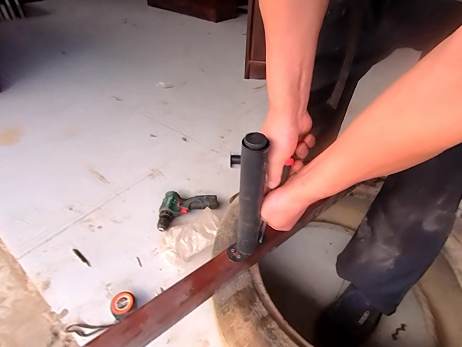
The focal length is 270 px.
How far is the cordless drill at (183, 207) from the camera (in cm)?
93.0
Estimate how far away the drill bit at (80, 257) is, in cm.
81.8
